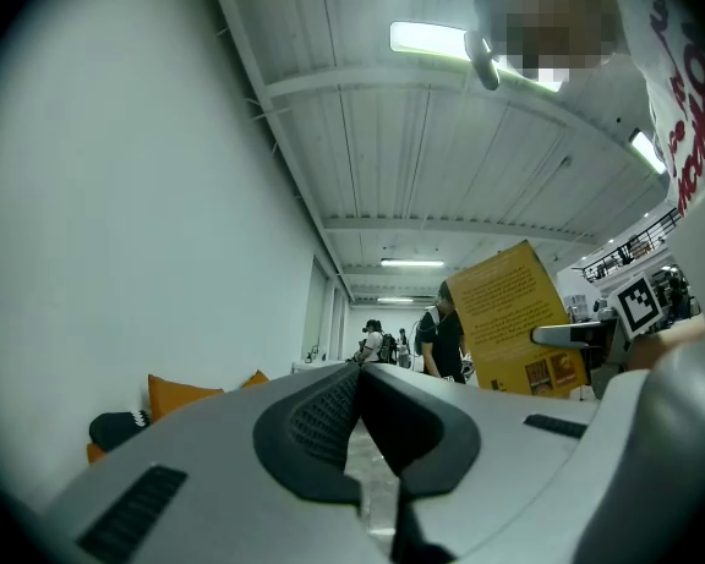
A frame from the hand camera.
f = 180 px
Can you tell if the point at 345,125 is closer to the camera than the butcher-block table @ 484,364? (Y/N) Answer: The camera can't see the butcher-block table from here.
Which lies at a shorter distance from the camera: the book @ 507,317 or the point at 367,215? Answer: The book @ 507,317 and the point at 367,215 differ in depth, and the closer of them is the book @ 507,317.
